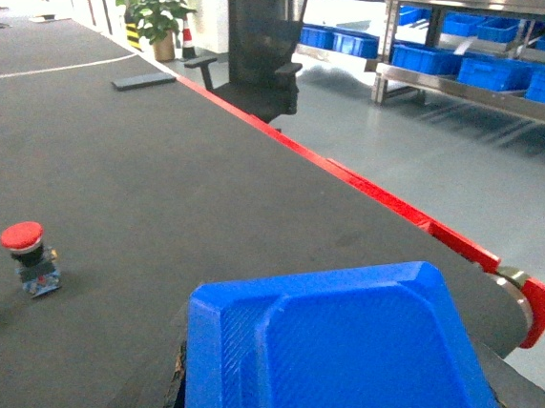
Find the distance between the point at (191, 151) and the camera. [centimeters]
Roughly 73.6 cm

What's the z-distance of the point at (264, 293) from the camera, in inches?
Roughly 2.6 in

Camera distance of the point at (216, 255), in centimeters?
Roughly 47.4 cm

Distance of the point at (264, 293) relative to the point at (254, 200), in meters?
Roughly 0.521 m

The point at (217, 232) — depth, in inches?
Roughly 20.3 in

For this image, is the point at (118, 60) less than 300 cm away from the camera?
Yep

